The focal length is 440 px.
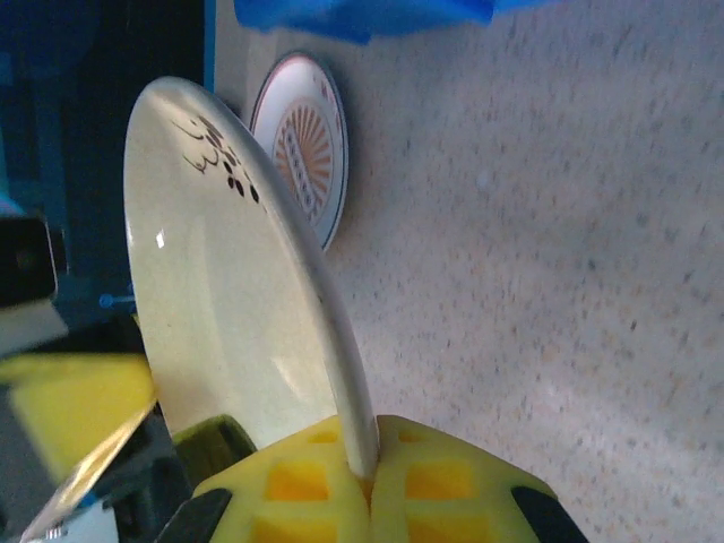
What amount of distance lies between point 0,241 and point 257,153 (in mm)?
178

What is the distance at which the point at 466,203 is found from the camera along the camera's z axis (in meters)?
0.241

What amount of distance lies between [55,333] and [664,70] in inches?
11.00

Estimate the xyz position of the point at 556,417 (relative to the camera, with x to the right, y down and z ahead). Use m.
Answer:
(0.090, 0.067, 0.207)

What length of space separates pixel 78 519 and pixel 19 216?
321 millimetres

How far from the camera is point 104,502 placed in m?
0.396

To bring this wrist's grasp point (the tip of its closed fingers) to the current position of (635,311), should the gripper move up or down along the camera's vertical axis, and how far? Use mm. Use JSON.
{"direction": "up", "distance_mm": 20}

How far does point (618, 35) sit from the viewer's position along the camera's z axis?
0.173 m

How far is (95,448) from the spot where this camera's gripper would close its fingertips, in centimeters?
10.0

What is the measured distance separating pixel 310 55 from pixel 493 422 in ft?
0.922

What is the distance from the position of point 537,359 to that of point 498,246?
0.194 ft

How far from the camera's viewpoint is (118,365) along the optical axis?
5.78 inches

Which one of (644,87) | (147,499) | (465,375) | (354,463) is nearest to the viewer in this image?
(354,463)

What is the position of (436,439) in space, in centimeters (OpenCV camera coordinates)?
(1.3, 2.9, 7.7)

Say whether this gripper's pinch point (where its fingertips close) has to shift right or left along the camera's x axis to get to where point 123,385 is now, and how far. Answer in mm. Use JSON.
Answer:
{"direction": "left", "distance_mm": 81}

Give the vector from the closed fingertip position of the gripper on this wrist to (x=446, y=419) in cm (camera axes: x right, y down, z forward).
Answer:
(4.8, 5.2, 17.3)

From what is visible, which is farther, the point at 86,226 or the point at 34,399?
the point at 86,226

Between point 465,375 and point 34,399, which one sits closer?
point 34,399

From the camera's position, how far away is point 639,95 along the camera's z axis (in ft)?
0.552

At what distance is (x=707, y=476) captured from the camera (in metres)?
0.159

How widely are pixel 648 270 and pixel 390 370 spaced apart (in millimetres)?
178

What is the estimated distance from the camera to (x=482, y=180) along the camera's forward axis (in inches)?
9.10

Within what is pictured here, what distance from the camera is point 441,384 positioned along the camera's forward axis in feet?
0.877

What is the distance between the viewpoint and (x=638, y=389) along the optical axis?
0.578 feet

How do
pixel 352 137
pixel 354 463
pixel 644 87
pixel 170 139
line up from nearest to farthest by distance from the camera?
pixel 354 463, pixel 170 139, pixel 644 87, pixel 352 137

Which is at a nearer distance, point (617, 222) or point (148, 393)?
point (148, 393)

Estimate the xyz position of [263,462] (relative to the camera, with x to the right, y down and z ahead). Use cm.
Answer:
(-1.6, 3.0, 7.0)
